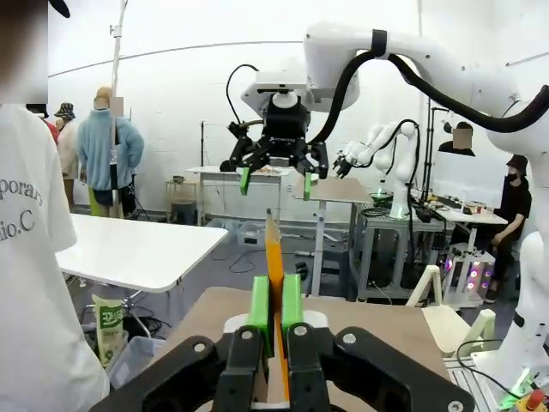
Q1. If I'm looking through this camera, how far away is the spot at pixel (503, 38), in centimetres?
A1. 283 centimetres

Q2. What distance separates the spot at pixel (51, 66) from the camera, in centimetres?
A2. 436 centimetres

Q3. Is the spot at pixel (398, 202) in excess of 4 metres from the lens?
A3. Nope

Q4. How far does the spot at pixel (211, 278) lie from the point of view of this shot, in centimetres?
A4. 291 centimetres

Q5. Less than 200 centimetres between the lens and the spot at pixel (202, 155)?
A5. Nope

